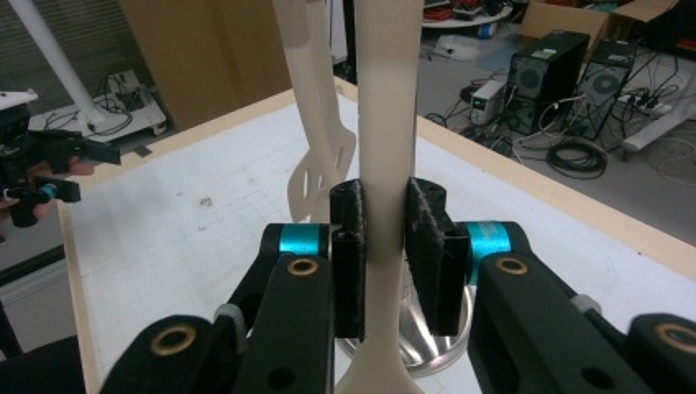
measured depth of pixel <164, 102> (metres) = 1.832
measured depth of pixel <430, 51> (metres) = 2.560
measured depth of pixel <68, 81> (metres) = 1.840
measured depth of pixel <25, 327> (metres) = 1.123
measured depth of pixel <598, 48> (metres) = 1.511
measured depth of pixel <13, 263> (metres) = 1.326
